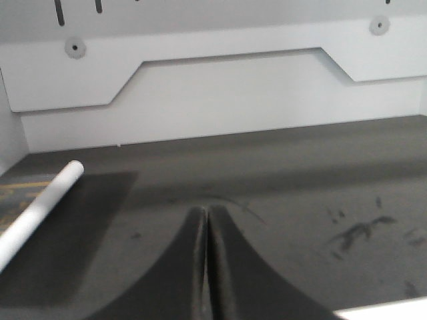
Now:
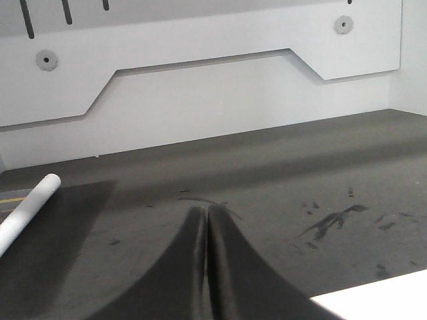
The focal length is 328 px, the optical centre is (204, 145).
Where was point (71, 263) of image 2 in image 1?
[93, 254]
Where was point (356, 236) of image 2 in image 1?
[384, 250]
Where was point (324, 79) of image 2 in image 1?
[355, 80]
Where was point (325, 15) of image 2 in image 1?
[360, 15]
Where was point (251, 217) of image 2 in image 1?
[273, 221]
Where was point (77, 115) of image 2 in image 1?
[102, 104]
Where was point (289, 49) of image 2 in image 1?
[320, 48]
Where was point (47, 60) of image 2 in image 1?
[75, 48]
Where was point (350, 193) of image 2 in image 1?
[379, 204]
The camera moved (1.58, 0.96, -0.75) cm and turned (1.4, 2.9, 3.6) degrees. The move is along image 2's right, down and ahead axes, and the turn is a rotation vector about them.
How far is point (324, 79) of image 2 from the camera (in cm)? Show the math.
Match in image 1: (355, 80)
Lens distortion: small
Corrected for the turn = (355, 80) rotated by (-1.4, -2.9, -3.6) degrees = (331, 81)
Disparity in x = 331 - 324 = 7 px, too small to triangulate
Depth: about 102.4 cm
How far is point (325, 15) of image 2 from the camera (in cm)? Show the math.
Match in image 1: (360, 15)
Lens distortion: small
Corrected for the turn = (360, 15) rotated by (-1.4, -2.9, -3.6) degrees = (331, 18)
Disparity in x = 331 - 325 = 6 px, too small to triangulate
Depth: about 96.6 cm
